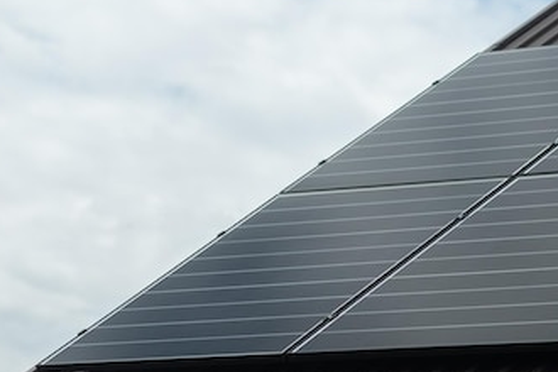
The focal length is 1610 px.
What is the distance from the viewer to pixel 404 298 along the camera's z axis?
35.0 ft

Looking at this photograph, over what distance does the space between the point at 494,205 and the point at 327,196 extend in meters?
1.59

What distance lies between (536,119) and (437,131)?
913mm

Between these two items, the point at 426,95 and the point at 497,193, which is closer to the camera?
the point at 497,193

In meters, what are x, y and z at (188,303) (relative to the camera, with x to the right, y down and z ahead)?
(-0.65, 0.85, 11.68)

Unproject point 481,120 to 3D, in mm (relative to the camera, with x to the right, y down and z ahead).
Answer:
(1709, -551, 13530)

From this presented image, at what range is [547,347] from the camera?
9664mm

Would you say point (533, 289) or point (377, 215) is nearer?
point (533, 289)

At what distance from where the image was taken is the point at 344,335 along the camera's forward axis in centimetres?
1050

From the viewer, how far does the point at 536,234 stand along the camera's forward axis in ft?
36.0

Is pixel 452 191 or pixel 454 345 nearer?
pixel 454 345

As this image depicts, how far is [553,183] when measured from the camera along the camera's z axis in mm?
11771

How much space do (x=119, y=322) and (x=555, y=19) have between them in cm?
700

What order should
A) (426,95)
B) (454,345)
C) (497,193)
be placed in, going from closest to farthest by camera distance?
(454,345) → (497,193) → (426,95)

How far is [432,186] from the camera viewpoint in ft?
40.7

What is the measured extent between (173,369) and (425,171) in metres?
2.81

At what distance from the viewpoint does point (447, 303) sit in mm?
10473

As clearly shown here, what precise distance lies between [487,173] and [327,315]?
2.21 meters

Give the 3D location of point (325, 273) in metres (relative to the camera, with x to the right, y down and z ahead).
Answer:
(0.34, 0.63, 11.57)

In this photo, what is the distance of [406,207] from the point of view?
39.7ft

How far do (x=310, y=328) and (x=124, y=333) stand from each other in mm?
1549

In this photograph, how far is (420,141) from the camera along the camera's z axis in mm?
13350

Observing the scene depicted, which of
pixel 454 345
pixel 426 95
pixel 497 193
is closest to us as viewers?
pixel 454 345
